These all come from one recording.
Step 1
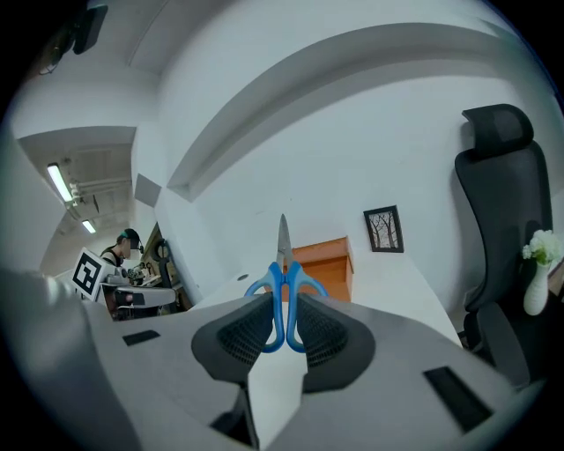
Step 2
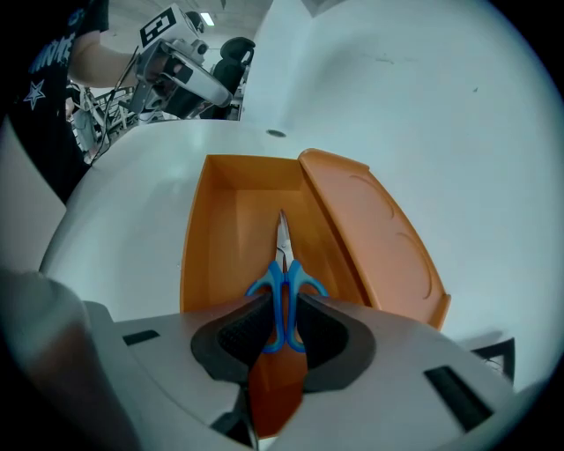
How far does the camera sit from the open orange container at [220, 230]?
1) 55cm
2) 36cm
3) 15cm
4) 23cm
3)
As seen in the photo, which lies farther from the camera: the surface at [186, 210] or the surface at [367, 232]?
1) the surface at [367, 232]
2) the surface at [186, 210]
2)
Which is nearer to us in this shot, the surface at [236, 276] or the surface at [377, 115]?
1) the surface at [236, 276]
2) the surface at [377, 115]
1)
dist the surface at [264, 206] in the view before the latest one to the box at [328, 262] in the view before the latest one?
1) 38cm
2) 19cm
1)
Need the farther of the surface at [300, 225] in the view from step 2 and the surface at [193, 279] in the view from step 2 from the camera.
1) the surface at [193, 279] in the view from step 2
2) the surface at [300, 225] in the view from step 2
2)
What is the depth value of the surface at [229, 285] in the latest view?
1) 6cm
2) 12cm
2)
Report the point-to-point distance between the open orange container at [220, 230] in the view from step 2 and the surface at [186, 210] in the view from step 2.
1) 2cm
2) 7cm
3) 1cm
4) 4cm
2)
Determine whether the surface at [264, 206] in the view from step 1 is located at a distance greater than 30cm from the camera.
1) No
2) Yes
2)
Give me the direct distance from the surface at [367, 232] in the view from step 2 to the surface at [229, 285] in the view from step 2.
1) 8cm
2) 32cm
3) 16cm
3)
